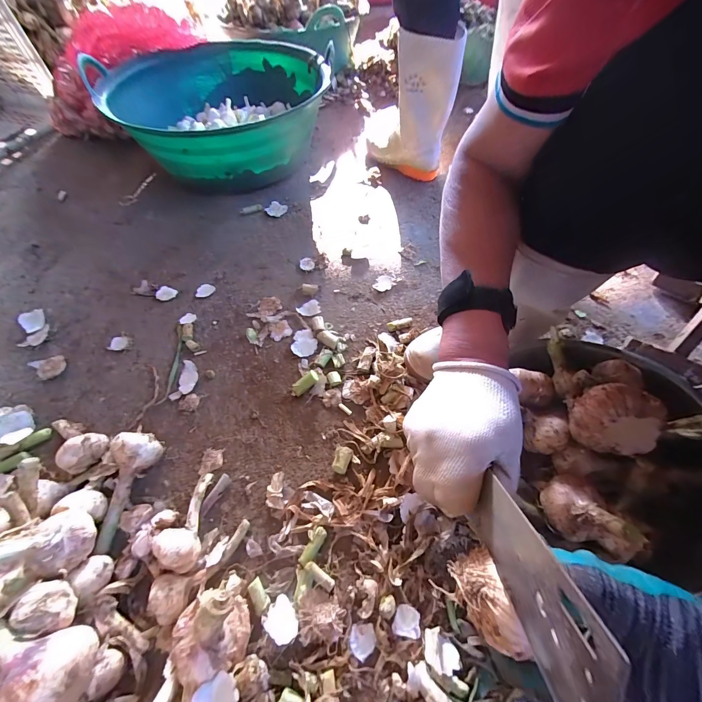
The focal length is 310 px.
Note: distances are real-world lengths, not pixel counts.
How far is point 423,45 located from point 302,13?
0.63m

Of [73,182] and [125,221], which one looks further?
[73,182]

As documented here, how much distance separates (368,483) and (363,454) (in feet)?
0.12

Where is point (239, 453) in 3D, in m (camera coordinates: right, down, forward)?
(-0.160, 0.147, 0.450)

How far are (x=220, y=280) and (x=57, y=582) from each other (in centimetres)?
49.6

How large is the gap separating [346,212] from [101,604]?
773 millimetres

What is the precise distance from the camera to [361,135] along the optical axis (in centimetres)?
91.5

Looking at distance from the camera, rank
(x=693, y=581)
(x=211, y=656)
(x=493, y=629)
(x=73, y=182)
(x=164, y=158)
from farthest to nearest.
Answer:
(x=73, y=182), (x=164, y=158), (x=211, y=656), (x=693, y=581), (x=493, y=629)

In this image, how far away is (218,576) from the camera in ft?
1.21

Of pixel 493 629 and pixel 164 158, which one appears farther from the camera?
pixel 164 158

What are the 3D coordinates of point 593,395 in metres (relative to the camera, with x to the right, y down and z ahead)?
(0.227, 0.042, 0.293)

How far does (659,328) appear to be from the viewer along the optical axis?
1.881ft

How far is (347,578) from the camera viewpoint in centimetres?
37.0

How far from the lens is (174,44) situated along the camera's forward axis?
0.92 meters

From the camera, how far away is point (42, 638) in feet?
0.92

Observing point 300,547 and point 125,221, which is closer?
point 300,547

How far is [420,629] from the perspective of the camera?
1.126 ft

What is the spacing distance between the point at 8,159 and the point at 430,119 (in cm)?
118.8

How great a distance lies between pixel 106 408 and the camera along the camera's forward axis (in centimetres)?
48.7

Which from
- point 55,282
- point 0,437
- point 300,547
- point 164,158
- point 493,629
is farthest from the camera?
point 164,158

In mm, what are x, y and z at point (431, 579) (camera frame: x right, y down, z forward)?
(94, 267, 367)

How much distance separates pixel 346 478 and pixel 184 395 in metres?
0.28

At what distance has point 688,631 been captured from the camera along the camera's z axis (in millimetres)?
136
